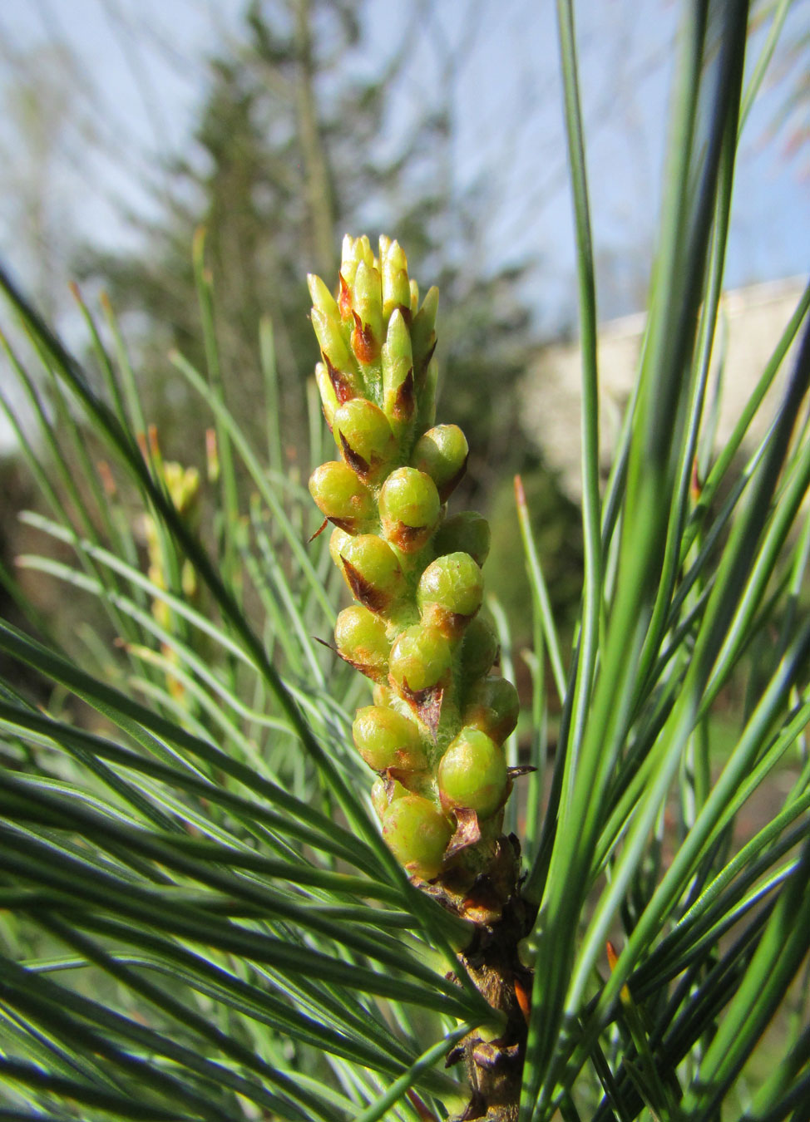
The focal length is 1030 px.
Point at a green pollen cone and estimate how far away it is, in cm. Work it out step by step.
Location: (408, 573)
Edges: (358, 240), (457, 904)
Apparent size = sqrt((457 - 358)^2 + (904 - 240)^2) = 671 px
Actual size ≈ 4.8 cm
Distance = focal length * actual size / apparent size = 1030 * 4.8 / 671 = 7.4 cm
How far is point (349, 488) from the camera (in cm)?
7.4
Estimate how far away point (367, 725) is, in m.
0.072
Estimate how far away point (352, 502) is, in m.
0.075
